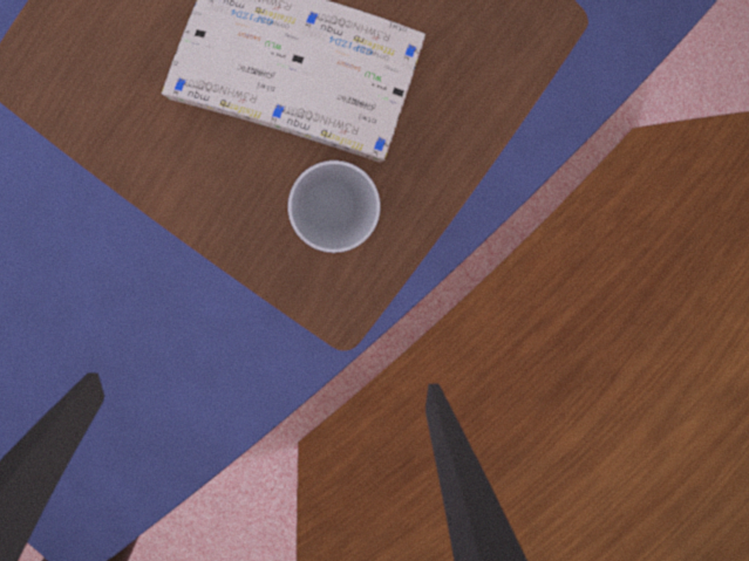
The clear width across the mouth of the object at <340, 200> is 0.05 m.
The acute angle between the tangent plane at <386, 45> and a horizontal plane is 0 degrees.
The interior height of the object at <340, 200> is 0.05 m.
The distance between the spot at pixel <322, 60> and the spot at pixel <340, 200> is 0.09 m.
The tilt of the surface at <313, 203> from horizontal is 1 degree.
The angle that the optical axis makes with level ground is 77 degrees.
